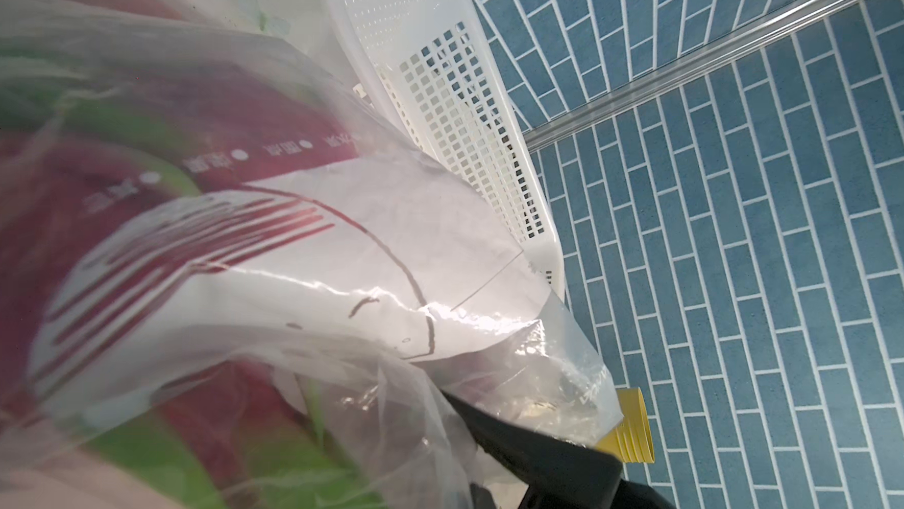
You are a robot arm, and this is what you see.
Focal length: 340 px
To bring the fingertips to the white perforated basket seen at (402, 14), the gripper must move 6.1 cm to the left, 16.7 cm up and 35.3 cm forward.
